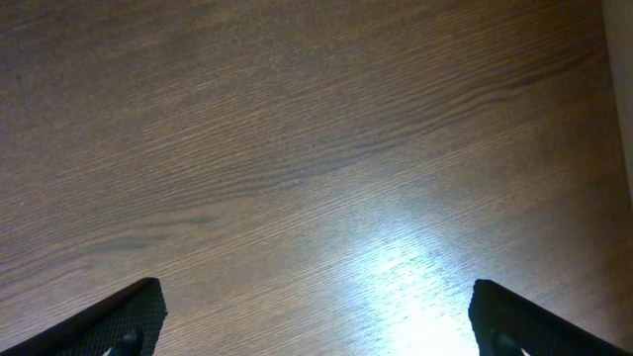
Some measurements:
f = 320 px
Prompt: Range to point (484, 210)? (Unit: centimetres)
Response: 28.7 centimetres

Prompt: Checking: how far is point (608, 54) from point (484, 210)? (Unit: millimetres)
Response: 175 millimetres

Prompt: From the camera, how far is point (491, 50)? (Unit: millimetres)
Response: 263 millimetres

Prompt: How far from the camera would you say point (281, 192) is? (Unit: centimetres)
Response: 25.5 centimetres

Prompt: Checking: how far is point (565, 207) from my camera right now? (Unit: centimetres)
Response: 30.1 centimetres

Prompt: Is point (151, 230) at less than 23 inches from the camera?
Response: yes

